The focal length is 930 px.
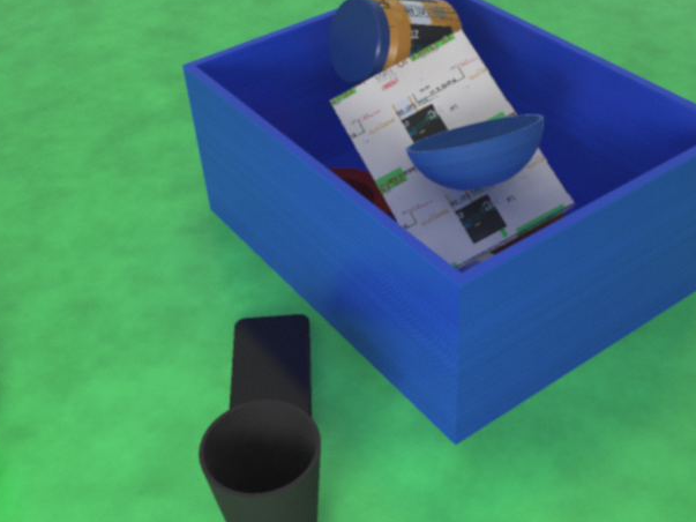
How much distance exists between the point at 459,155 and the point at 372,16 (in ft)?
0.684

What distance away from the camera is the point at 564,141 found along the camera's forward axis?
3.036 feet

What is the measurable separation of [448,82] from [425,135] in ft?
0.186

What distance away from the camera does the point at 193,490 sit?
71.9cm

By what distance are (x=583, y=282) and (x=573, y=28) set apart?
0.638 meters

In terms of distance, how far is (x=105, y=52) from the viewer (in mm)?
1281

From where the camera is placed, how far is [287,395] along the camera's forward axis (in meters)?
0.776

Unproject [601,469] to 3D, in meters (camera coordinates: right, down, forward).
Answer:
(0.194, 0.159, 0.711)

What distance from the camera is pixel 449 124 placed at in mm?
852

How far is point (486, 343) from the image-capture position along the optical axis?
0.686m

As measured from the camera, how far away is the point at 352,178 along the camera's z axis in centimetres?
97.6

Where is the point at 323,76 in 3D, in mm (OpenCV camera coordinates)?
(-25, -193, 982)

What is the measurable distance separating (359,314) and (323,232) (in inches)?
2.97

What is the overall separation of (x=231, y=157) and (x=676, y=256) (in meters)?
0.410

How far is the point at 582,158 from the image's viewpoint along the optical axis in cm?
91.5

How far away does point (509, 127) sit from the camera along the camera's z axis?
823 millimetres

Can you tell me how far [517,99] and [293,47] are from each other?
0.234 meters

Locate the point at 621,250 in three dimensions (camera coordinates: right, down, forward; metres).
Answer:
(0.215, -0.009, 0.733)

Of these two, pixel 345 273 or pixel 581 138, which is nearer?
pixel 345 273
